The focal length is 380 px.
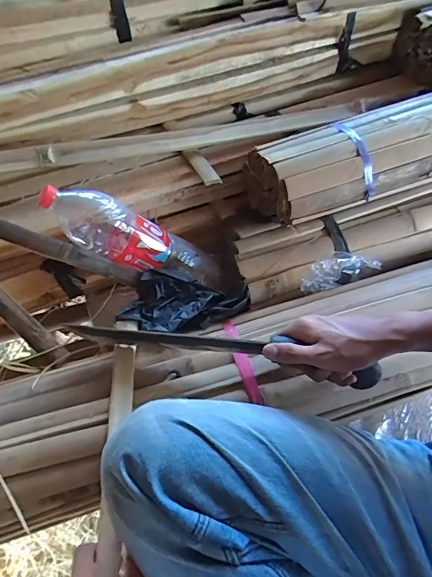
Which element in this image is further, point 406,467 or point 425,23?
point 425,23

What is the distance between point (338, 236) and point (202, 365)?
31.0cm

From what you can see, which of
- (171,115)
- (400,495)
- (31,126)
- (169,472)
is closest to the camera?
(169,472)

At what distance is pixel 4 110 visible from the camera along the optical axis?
1.908ft

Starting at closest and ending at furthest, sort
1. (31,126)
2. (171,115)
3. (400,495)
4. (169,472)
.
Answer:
(169,472) → (400,495) → (31,126) → (171,115)

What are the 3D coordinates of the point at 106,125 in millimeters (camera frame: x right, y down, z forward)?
(-190, -281, 655)

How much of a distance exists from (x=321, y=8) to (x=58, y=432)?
777mm

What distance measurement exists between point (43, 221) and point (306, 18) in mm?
555

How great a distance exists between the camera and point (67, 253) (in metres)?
0.563

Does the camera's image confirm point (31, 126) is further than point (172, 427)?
Yes

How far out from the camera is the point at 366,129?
23.08 inches

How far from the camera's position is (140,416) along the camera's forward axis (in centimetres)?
37.2

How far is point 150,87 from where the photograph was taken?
0.641 m

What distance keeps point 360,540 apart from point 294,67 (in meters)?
0.746

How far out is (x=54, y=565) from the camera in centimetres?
84.0

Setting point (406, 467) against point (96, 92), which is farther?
point (96, 92)

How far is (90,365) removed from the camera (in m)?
0.522

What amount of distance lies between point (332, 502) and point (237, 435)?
0.114m

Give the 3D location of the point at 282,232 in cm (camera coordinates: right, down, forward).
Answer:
(11.0, -9.3, 62.7)

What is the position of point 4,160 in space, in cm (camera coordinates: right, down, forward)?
(-31.5, -19.1, 56.4)

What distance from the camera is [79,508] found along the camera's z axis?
47.3cm

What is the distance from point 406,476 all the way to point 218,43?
0.683 m

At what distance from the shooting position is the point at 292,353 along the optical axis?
421 mm
